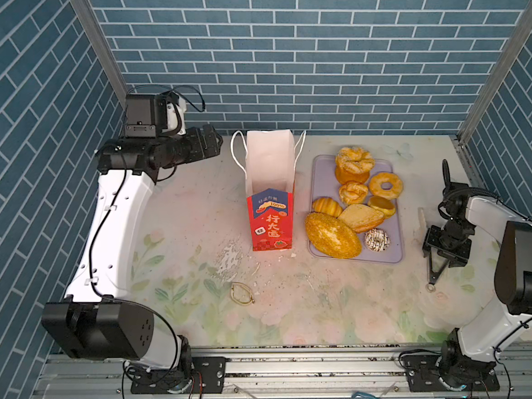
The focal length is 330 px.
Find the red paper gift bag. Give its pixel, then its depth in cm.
(270, 152), 94.4 cm
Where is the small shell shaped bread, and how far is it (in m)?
(351, 192), 1.035 m
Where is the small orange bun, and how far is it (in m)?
(382, 204), 1.005 m
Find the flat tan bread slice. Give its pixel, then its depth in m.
(361, 218), 0.966 m
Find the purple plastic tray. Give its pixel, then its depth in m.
(324, 182), 1.116 m
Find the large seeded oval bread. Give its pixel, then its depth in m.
(327, 233), 0.911 m
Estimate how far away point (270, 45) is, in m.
1.01
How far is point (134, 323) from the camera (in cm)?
43.5
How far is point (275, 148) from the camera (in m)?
0.92
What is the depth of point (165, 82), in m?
1.11
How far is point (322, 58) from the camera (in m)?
1.04
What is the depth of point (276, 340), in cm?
80.3
